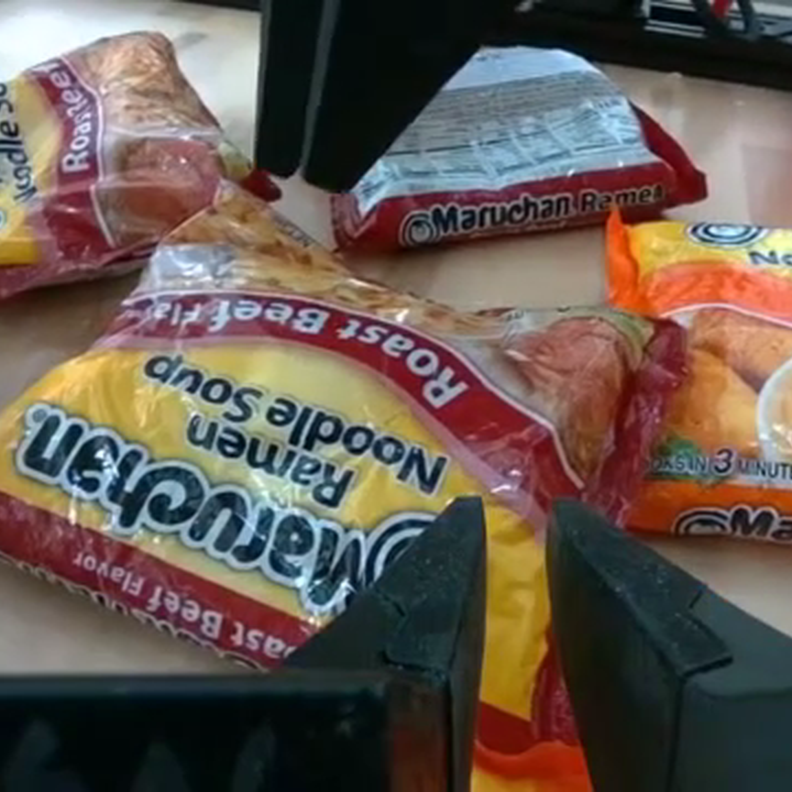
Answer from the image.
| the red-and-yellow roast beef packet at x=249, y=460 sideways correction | left 5.0 cm |
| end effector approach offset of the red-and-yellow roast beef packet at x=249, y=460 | 3.2 cm |
